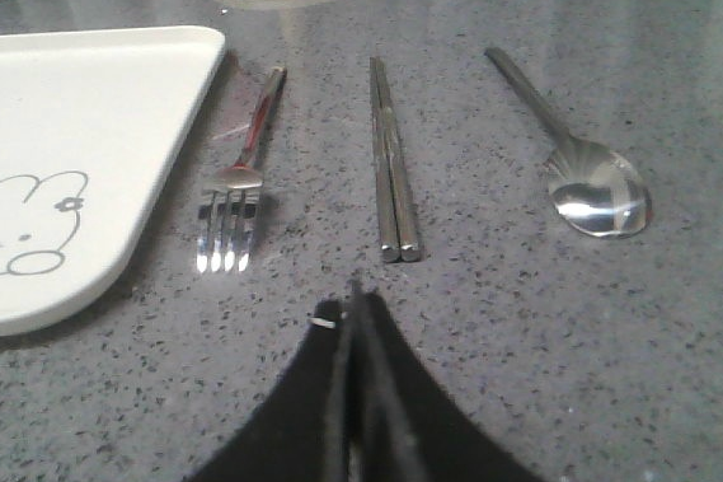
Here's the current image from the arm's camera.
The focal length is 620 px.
Operator: So is the spoon at (573, 159) closer to the fingertips, or the fork at (242, 169)?
(a) the spoon
(b) the fork
Robot: (b) the fork
